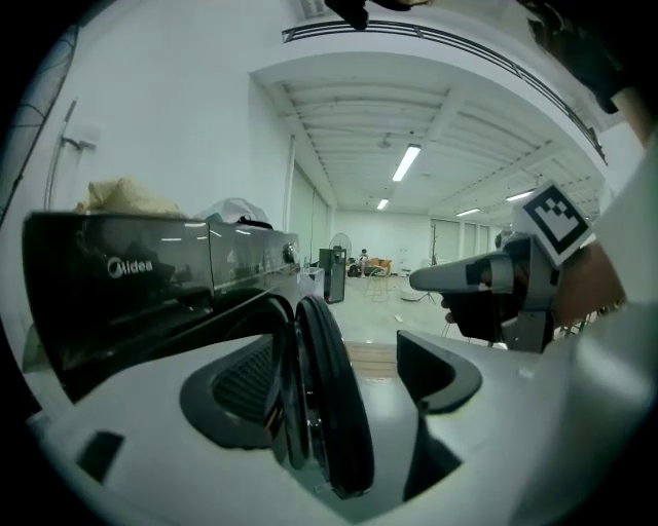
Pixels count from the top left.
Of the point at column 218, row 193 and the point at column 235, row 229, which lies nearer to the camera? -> point at column 235, row 229
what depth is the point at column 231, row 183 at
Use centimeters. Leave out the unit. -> 99.9
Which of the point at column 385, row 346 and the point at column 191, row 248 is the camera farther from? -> point at column 385, row 346
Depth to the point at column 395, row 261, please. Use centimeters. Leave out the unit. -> 555.8
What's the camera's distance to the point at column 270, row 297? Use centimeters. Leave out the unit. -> 33.4
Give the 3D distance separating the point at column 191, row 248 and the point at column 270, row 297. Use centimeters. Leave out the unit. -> 21.3
